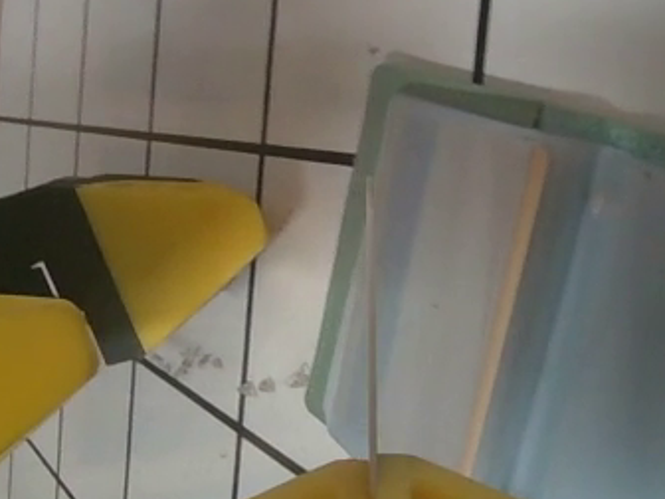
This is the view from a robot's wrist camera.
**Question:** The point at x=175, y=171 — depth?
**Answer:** Approximately 32.9 centimeters.

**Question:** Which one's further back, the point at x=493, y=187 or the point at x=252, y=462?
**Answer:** The point at x=252, y=462.

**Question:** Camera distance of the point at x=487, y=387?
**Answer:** Approximately 17.6 centimeters.

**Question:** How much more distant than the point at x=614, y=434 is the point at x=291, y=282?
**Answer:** Approximately 10.4 centimeters.

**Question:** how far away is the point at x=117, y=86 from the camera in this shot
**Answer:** Approximately 38.5 centimeters.

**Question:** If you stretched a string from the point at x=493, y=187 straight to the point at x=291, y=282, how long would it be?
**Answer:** Approximately 9.9 centimeters.

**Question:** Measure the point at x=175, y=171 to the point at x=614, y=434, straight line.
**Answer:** Approximately 22.5 centimeters.

